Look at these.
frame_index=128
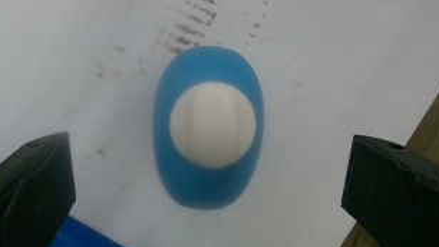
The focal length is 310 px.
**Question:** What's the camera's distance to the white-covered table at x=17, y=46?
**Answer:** 30.6 centimetres

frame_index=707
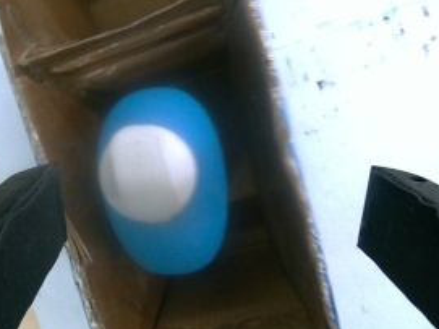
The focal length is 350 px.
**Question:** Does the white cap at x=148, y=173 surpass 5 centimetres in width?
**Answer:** Nope

